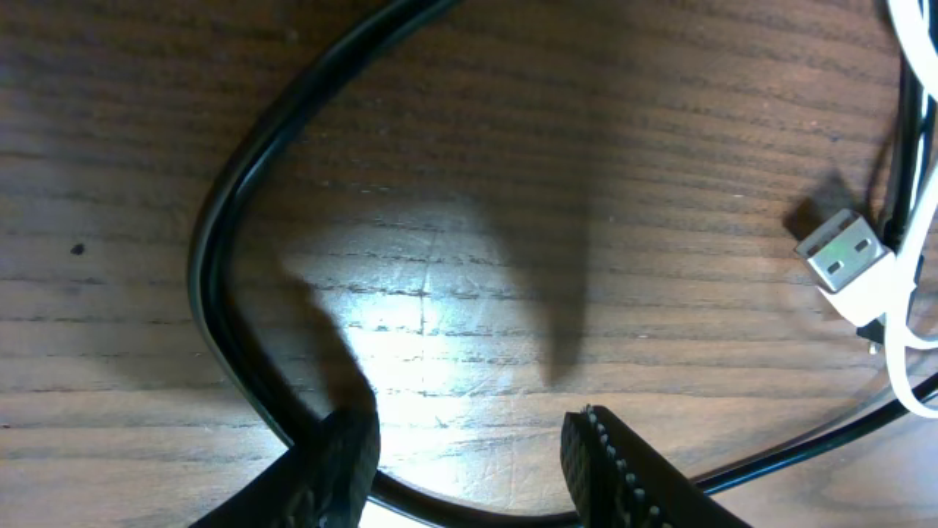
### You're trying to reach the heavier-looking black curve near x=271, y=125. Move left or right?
Left.

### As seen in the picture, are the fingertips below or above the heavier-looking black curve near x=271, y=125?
Below.

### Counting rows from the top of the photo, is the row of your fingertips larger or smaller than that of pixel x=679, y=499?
Smaller.

